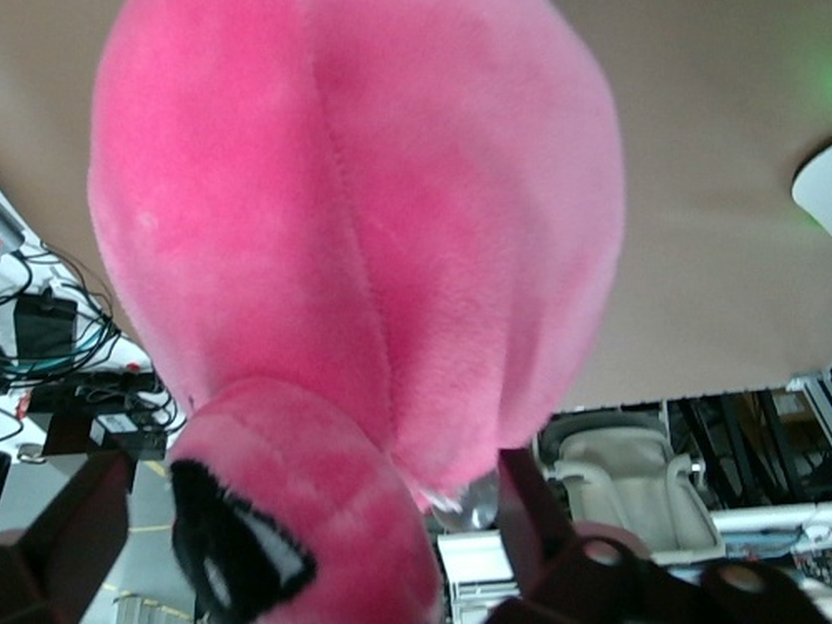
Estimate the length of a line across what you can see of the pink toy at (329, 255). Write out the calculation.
Real size ≈ 13.4 cm
Edge pixels: (104, 255), (616, 255)
Size in the image = 616 − 104 = 512 px
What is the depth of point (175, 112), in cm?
15.1
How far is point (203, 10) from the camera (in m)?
0.150
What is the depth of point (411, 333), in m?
0.146
